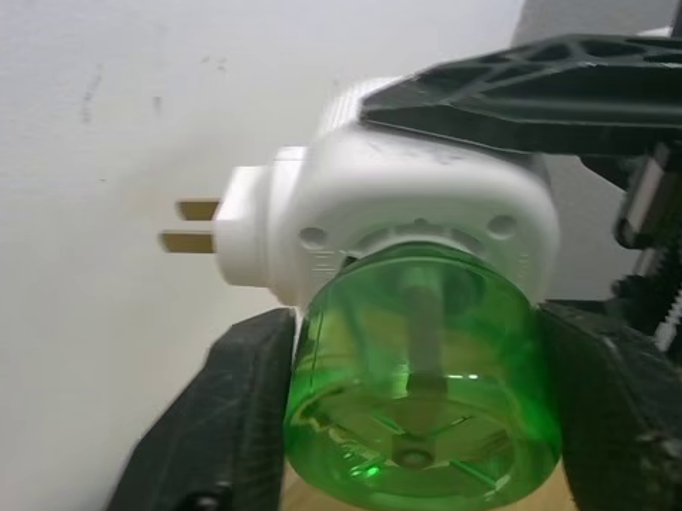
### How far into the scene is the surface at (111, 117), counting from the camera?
Roughly 21.9 cm.

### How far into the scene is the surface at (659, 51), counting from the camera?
Roughly 10.3 cm.

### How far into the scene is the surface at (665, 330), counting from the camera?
Roughly 12.7 cm.

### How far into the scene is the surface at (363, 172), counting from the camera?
Roughly 9.5 cm.

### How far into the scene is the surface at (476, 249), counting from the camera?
Roughly 10.1 cm.

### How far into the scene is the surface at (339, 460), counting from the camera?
Roughly 8.7 cm.

